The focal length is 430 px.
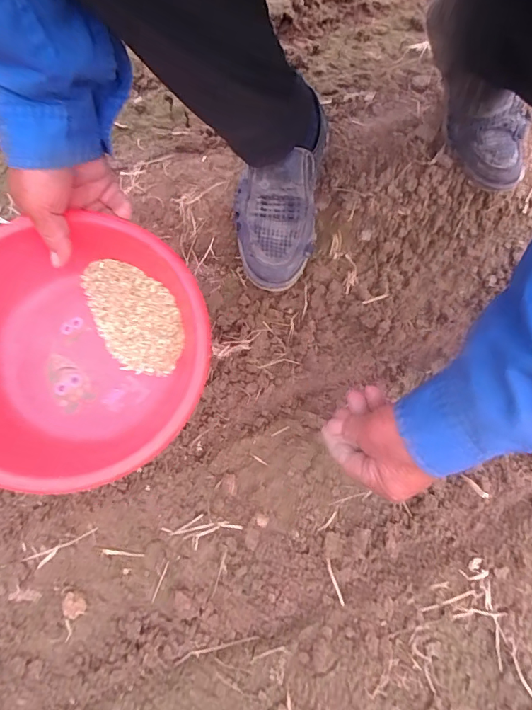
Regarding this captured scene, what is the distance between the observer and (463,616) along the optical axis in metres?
0.52

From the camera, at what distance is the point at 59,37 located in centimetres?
30.3

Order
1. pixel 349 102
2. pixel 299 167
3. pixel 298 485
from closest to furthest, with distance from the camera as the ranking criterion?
pixel 299 167 < pixel 298 485 < pixel 349 102

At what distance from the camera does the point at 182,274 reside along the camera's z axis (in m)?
0.41

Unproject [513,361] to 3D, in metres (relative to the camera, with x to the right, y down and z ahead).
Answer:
(0.167, 0.002, 0.291)

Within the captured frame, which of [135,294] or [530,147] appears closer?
[135,294]

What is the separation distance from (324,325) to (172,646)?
16.81 inches

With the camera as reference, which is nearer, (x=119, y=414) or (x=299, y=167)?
(x=119, y=414)

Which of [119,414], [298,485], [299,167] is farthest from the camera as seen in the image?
[298,485]

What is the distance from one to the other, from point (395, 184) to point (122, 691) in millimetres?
719

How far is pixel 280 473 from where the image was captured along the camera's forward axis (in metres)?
0.58

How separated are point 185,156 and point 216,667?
68.6 cm

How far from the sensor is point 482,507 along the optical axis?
543 millimetres

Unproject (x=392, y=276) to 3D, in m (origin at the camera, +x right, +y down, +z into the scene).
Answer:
(0.184, -0.118, 0.617)

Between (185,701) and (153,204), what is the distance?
2.012 feet

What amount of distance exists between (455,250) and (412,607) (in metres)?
0.46

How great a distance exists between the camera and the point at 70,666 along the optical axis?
54.8cm

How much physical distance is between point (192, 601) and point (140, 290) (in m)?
0.37

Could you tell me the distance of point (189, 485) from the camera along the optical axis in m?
0.59

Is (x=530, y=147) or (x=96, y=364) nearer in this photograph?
(x=96, y=364)

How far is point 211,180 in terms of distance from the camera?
24.34 inches

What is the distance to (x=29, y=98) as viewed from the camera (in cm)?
32.7

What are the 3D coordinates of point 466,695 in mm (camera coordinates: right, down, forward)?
(221, 366, 518)
